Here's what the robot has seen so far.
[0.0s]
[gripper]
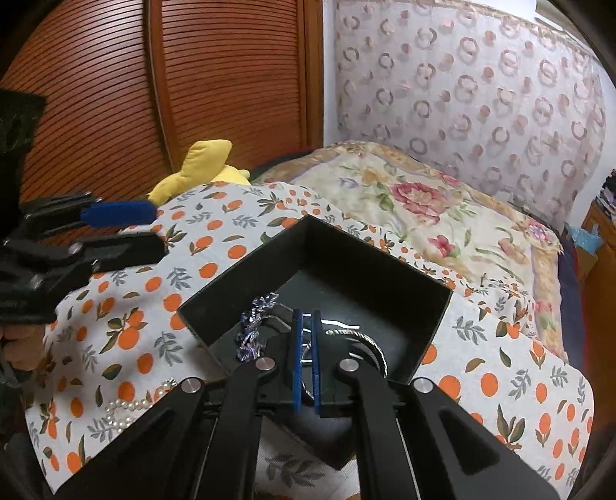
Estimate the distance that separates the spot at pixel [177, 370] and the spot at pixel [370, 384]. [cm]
16
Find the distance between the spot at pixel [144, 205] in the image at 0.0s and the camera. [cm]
14
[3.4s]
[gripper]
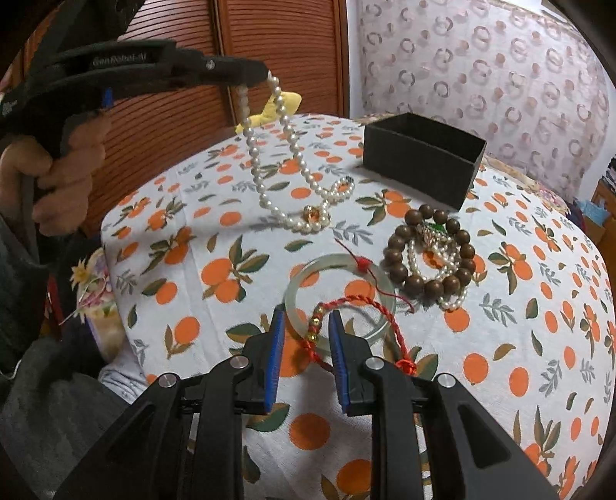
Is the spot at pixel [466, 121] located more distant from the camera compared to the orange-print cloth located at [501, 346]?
yes
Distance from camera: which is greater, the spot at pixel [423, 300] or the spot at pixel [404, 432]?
spot at pixel [423, 300]
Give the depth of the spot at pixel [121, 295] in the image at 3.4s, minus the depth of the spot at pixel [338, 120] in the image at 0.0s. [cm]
-176
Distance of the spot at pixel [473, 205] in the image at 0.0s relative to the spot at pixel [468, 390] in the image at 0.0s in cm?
101
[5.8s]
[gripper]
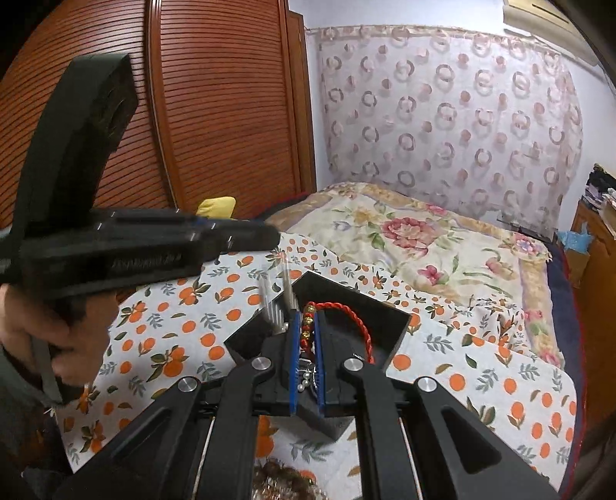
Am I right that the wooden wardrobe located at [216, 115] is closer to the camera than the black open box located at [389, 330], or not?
no
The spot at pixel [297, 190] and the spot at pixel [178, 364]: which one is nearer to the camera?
spot at pixel [178, 364]
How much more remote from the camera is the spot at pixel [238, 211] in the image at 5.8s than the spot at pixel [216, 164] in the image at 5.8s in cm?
18
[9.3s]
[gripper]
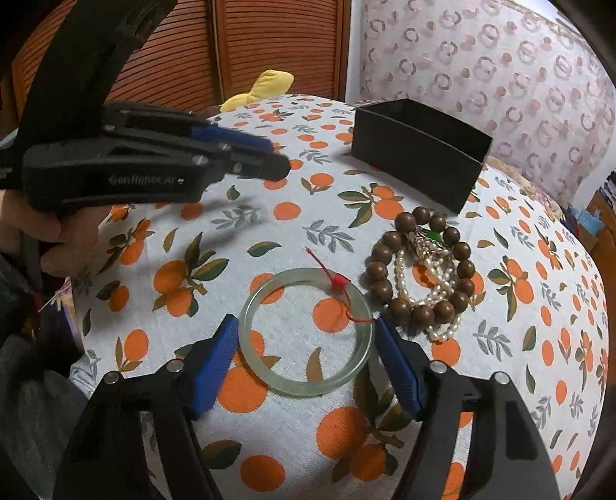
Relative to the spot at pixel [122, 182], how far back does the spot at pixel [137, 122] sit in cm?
4
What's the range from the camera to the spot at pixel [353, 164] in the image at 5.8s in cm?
206
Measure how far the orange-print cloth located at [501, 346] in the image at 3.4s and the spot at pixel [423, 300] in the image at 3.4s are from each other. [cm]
7
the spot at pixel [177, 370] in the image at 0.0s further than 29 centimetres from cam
no
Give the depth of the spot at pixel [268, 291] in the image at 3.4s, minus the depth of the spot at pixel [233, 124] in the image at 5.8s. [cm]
-69
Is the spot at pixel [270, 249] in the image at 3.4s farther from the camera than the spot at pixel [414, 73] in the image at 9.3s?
no
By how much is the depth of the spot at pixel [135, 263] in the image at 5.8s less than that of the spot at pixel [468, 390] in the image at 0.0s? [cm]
7
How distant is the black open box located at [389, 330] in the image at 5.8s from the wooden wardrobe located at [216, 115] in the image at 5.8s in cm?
95
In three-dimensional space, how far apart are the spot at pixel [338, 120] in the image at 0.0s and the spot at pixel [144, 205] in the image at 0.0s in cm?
223
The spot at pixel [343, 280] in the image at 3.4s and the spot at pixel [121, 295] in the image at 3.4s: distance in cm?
20
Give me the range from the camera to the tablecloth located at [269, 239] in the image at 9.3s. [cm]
16
